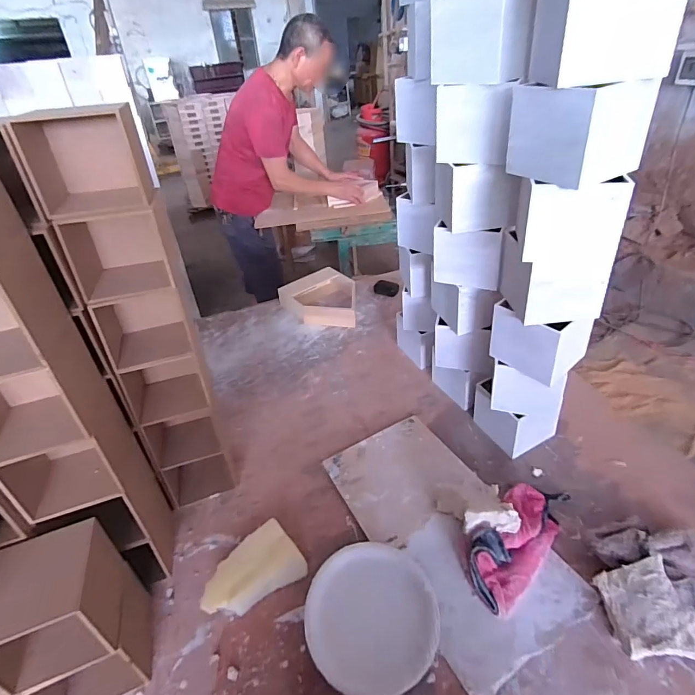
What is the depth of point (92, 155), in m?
0.455
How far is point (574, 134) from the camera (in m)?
0.458
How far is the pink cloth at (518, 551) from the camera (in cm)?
63.8
